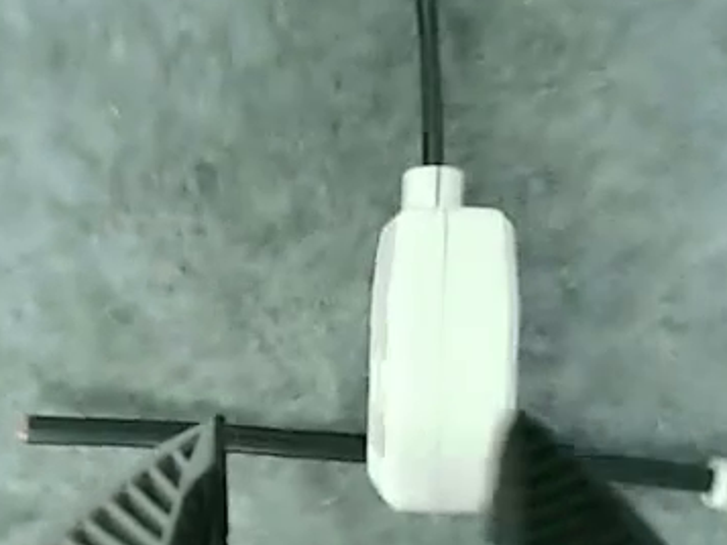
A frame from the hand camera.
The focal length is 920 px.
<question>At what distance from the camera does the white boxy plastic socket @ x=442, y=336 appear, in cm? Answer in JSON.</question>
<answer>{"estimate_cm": 14.3}</answer>
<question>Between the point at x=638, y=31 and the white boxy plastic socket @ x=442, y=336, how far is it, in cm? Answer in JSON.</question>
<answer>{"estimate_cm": 7.2}</answer>
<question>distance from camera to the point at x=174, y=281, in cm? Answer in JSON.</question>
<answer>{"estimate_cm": 16.9}</answer>
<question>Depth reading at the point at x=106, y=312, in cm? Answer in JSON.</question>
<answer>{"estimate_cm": 16.9}</answer>
